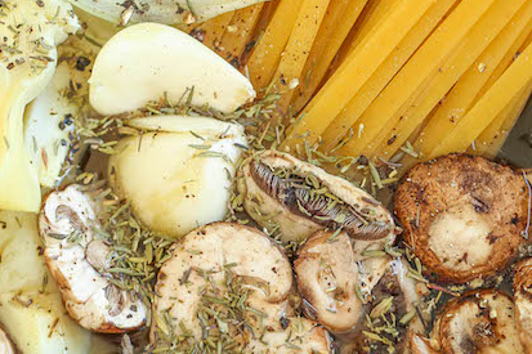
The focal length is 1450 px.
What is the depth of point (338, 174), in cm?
31.7
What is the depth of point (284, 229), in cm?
31.2
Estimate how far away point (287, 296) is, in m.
0.31
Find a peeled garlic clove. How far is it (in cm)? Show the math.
Position in the image: (162, 74)
Endpoints: (93, 67), (249, 83)
Apparent size = √((249 - 93)² + (83 - 67)²) = 157 px
True size ≈ 3.3 cm
Depth = focal length × true size / apparent size = 1450 × 3.3 / 157 = 30.5 cm
